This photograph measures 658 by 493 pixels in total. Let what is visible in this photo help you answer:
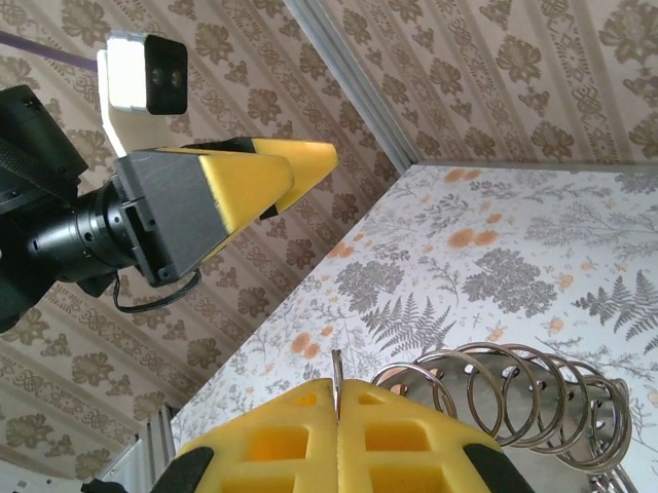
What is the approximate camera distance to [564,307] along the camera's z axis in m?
0.421

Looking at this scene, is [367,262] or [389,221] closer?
[367,262]

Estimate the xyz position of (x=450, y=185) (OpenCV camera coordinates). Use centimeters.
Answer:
(21.3, -10.9, 72.0)

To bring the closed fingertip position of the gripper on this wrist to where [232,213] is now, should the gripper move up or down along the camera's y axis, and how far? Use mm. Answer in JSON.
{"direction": "up", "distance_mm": 50}

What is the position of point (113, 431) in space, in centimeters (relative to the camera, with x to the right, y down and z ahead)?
(-41.9, 35.6, 76.1)

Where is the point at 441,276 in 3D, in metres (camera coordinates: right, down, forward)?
(0.155, 0.043, 0.570)

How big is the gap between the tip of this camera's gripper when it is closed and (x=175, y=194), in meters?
0.122

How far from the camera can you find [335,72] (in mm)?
811

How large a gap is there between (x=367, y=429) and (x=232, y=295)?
30.63 inches

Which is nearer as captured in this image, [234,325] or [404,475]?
[404,475]

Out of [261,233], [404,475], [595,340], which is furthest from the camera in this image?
[261,233]

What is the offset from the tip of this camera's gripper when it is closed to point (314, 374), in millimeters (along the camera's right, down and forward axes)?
(-27, 152, 495)

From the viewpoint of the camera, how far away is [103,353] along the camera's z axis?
0.726 meters

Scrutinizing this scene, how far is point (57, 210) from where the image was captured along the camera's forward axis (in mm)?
248

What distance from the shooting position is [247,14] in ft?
2.366

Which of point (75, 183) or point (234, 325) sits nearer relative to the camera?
point (75, 183)

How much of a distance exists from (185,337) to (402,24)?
2.251ft

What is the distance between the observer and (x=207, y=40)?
2.302 feet

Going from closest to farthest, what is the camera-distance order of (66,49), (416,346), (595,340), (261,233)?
(595,340) < (416,346) < (66,49) < (261,233)

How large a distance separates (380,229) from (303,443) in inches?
27.59

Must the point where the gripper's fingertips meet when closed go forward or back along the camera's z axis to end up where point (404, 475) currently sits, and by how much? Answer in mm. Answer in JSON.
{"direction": "back", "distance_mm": 35}

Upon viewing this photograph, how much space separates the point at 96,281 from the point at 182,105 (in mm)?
133

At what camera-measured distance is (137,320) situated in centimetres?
74.2

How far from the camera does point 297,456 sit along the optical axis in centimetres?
7.1

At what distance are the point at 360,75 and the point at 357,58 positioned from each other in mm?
35

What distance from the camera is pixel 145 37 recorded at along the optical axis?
0.210 metres

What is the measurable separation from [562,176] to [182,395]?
786mm
